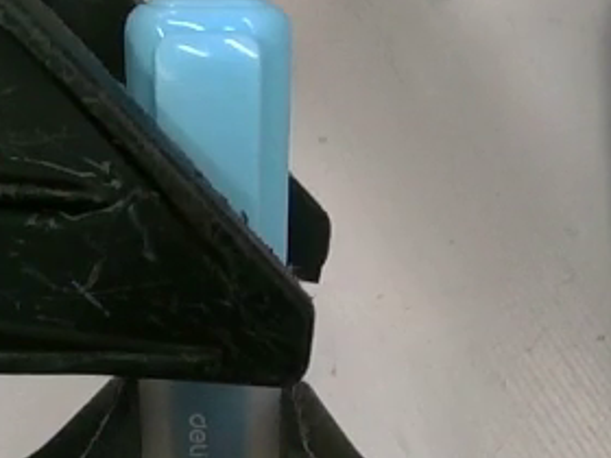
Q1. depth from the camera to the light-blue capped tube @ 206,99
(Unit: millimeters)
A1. 117 mm

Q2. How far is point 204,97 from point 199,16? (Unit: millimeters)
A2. 10 mm

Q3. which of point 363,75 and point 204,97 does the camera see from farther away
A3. point 363,75

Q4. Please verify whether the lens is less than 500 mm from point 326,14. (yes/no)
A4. yes

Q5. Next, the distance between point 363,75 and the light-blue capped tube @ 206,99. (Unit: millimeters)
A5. 250 mm

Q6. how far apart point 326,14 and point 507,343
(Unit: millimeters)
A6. 156 mm

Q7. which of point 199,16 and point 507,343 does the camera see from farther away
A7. point 507,343

